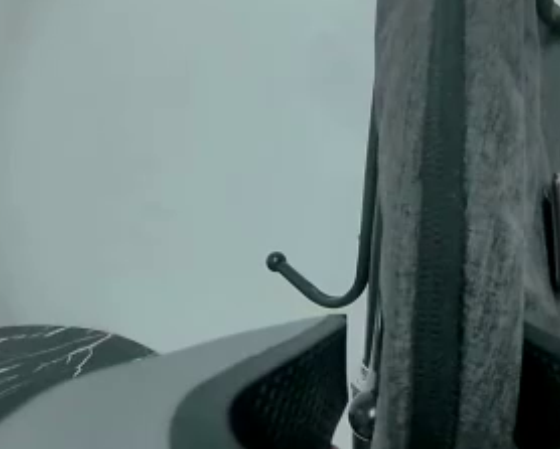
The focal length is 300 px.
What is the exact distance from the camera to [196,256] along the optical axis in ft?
2.163

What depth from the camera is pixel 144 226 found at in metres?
0.726

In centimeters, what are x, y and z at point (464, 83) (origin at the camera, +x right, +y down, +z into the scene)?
(5.3, -4.3, 7.4)

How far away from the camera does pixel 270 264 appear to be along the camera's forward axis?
33.5cm

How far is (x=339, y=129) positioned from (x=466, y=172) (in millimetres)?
433

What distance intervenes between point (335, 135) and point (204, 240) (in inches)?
13.04

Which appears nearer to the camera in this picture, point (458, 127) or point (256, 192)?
point (458, 127)

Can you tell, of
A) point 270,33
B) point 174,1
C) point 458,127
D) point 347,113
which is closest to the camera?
point 458,127

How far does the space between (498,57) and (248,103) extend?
0.538 metres

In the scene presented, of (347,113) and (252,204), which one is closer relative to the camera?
(347,113)

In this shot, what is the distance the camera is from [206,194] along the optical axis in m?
0.628

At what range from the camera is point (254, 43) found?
54.7cm

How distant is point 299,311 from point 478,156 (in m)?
0.518

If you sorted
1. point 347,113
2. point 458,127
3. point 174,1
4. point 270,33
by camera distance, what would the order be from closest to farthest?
point 458,127 → point 347,113 → point 270,33 → point 174,1

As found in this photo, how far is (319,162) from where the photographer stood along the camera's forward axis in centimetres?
50.6

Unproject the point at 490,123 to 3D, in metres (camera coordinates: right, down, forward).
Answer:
(0.060, -0.029, 0.071)

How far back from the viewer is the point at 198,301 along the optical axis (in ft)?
2.200

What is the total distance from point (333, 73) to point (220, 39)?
0.877 feet

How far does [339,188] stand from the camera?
1.617ft

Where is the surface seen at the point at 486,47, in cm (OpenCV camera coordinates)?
(6.1, -5.6, 6.9)

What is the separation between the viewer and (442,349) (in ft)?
0.257

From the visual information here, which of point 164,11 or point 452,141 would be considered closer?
point 452,141

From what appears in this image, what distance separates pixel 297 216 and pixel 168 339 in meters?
0.434
